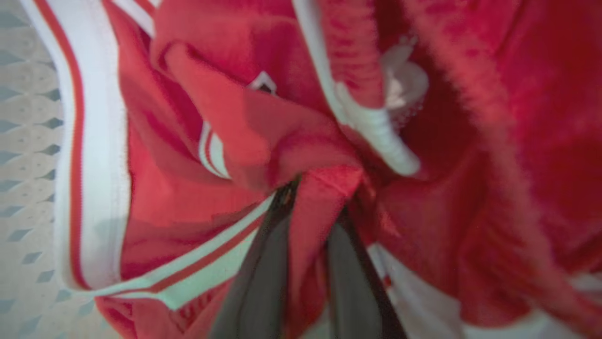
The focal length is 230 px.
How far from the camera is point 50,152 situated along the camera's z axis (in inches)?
3.89

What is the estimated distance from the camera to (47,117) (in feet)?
0.311

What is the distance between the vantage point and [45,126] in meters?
0.095
